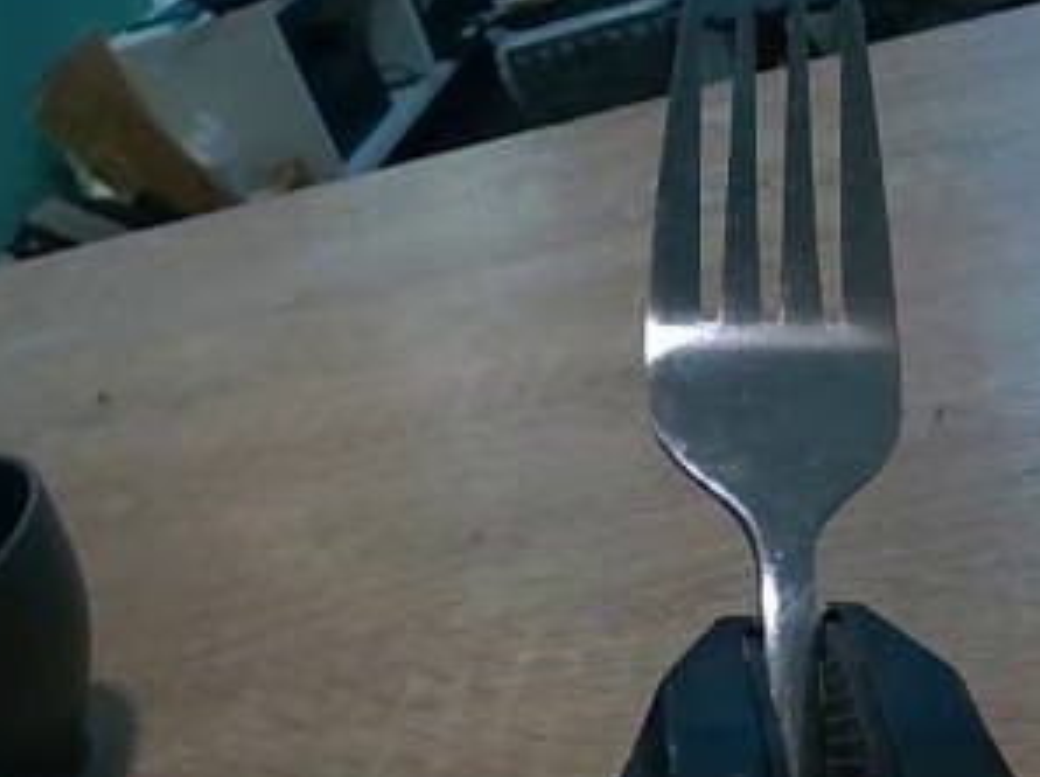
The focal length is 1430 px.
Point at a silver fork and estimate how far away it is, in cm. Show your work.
Pixel: (775, 397)
Edges: (649, 385), (898, 385)
Span in the image = 898 − 649 = 249 px
Actual span ≈ 2.3 cm
Depth = focal length × actual span / span in the image = 1430 × 2.3 / 249 = 13.2 cm
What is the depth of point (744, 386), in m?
0.129
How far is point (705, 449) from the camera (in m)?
0.125
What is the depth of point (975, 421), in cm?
31.6
